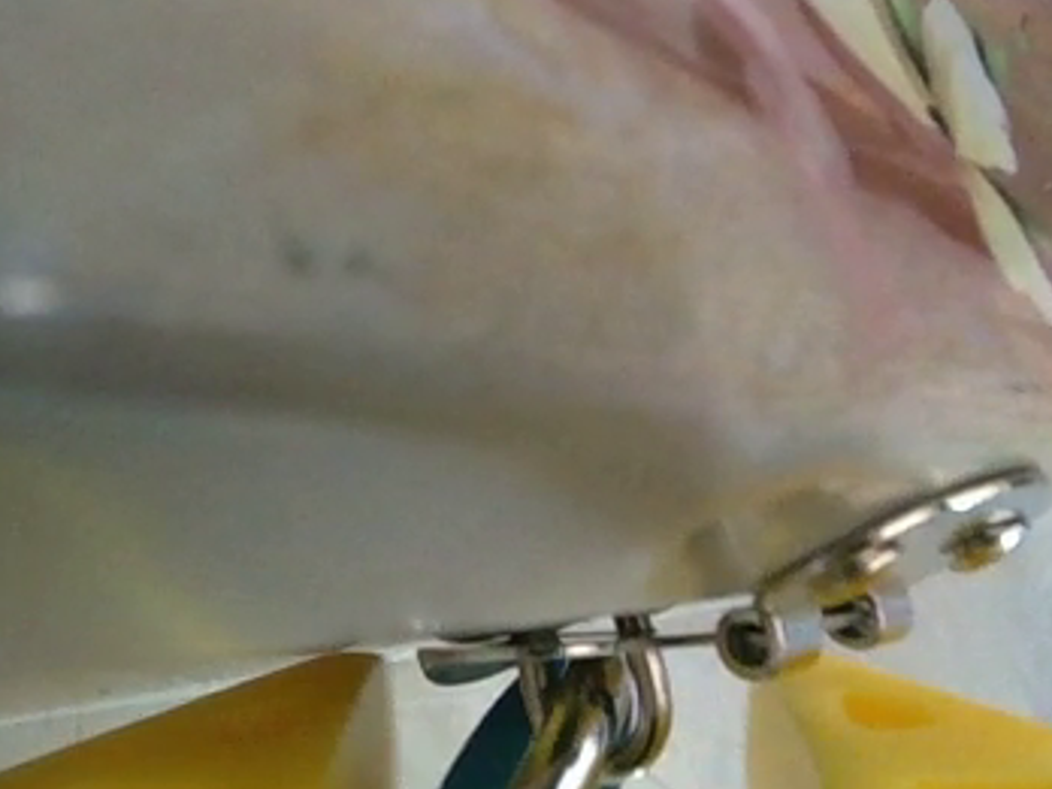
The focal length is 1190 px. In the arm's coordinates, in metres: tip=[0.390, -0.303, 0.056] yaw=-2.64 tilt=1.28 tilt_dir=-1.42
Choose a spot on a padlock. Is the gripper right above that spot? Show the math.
Padlock: at (578, 757)
Where the gripper would land: (570, 710)
Error right in the picture ≈ -0.003 m
Error up in the picture ≈ -0.005 m
Picture right, in the arm's axes = (cos(yaw), sin(yaw)) = (cos(-2.64), sin(-2.64)) = (-0.877, -0.481)
Picture up, in the arm's axes = (-sin(yaw), cos(yaw)) = (0.481, -0.877)
Move = error right × picture right + error up × picture up = -0.003 × (-0.877, -0.481) + (-0.005) × (0.481, -0.877) = (0.000, 0.006) m
New position = tip + move = (0.390, -0.303) + (0.000, 0.006) = (0.390, -0.297) m
Distance to move = √(0.000² + 0.006²) = 0.006 m
Lined up (within 0.02 m)? 0.006 < 0.02, so yes
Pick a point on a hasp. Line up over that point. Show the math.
Hasp: at (881, 545)
Where the gripper would land: (570, 710)
Error right in the picture ≈ 0.002 m
Error up in the picture ≈ 0.006 m
Picture right, in the arm's axes = (cos(yaw), sin(yaw)) = (cos(-2.64), sin(-2.64)) = (-0.877, -0.481)
Picture up, in the arm's axes = (-sin(yaw), cos(yaw)) = (0.481, -0.877)
Move = error right × picture right + error up × picture up = 0.002 × (-0.877, -0.481) + 0.006 × (0.481, -0.877) = (0.001, -0.006) m
New position = tip + move = (0.390, -0.303) + (0.001, -0.006) = (0.391, -0.309) m
Distance to move = √(0.001² + (-0.006)²) = 0.006 m
Lined up before moving (within 0.02 m)? 0.006 < 0.02, so yes
